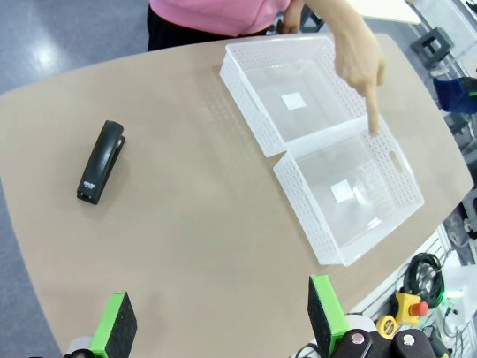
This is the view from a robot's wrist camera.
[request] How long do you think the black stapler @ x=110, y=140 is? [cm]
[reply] ~11.9 centimeters
